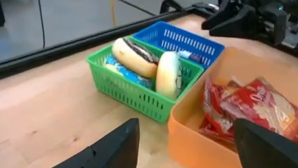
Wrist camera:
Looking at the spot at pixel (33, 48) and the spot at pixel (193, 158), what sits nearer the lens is the spot at pixel (193, 158).
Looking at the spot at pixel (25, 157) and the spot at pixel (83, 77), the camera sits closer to the spot at pixel (25, 157).
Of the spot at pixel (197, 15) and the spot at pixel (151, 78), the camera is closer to the spot at pixel (151, 78).
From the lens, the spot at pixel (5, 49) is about 1830 millimetres away.
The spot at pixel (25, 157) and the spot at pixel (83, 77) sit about 161 millimetres from each other.
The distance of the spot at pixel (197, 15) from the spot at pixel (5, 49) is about 1686 millimetres.
